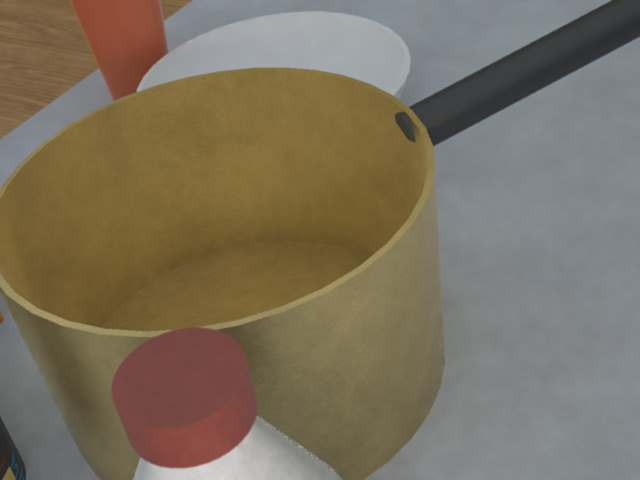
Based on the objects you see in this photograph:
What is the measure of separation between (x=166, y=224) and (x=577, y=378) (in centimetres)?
23.8

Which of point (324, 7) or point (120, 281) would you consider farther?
point (324, 7)

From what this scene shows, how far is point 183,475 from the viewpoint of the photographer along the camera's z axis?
212 millimetres

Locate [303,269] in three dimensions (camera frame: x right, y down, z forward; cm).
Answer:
(-0.9, 1.7, 54.6)

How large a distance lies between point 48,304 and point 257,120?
14.5 cm

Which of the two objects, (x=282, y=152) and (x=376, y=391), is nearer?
(x=376, y=391)

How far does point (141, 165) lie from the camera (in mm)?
521

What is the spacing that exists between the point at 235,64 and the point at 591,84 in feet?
0.833

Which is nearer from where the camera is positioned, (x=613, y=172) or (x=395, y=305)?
(x=395, y=305)

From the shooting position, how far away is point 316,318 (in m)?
0.362

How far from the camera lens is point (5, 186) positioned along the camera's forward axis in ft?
1.471

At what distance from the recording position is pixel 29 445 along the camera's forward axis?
47.6 centimetres

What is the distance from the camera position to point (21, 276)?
0.451 meters

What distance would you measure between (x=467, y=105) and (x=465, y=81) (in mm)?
13

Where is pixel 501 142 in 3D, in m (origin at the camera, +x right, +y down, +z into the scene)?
(0.117, -0.063, 0.625)

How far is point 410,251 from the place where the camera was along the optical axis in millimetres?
388

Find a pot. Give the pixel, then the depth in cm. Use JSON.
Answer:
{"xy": [257, 237], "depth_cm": 56.9}

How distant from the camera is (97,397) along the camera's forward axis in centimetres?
38.9
